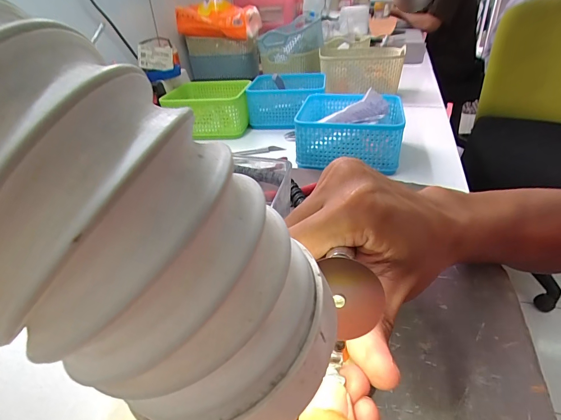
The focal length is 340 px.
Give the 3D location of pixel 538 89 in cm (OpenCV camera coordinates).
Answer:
(94.6, -44.1, 123.7)

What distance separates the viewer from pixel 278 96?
1.758 feet

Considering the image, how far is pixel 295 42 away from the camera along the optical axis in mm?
686

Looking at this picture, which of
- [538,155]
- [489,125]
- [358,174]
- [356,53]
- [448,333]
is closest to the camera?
[358,174]

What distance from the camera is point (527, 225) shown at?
24.9 cm

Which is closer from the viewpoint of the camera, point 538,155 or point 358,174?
point 358,174

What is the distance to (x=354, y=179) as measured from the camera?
0.562 feet

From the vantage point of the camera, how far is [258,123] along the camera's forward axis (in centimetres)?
56.0

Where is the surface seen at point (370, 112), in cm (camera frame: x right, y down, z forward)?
(12.1, -13.0, 45.2)

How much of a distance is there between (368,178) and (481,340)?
0.135 m

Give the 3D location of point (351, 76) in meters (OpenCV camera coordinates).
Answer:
(0.138, -0.261, 0.657)

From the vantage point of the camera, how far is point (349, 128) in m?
0.387

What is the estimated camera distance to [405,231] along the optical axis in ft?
0.550

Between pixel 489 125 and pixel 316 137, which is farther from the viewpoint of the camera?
pixel 489 125

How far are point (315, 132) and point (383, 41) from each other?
0.994m

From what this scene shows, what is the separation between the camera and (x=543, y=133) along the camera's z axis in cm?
123.8

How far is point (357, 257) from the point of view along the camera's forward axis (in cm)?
16.9

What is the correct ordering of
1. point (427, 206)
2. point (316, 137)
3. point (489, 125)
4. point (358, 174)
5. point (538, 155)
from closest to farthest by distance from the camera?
1. point (358, 174)
2. point (427, 206)
3. point (316, 137)
4. point (538, 155)
5. point (489, 125)

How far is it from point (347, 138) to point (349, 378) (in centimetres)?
30.9

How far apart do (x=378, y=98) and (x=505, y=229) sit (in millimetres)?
239

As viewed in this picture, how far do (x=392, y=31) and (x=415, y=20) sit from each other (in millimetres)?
187

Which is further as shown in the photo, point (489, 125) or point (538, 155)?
point (489, 125)
